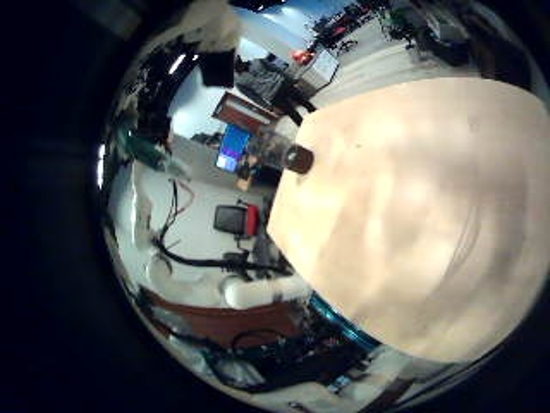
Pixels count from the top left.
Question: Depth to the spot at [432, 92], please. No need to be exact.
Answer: About 10 inches from the camera.

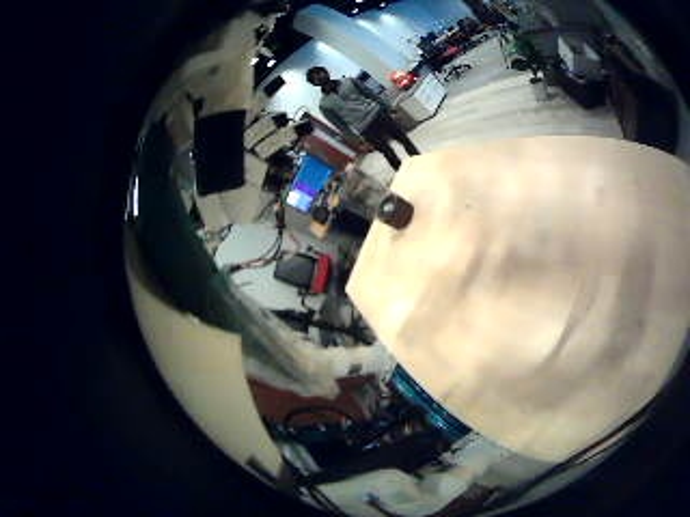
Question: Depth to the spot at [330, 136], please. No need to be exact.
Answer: About 131 inches from the camera.

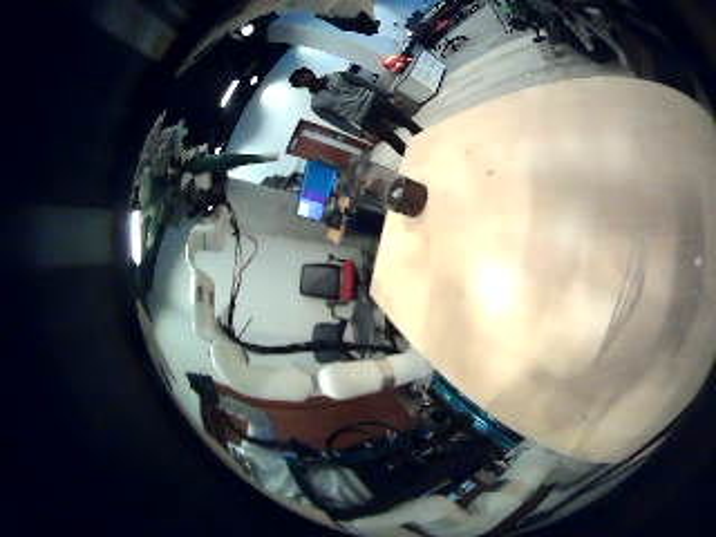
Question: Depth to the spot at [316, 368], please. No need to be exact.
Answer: About 49 inches from the camera.

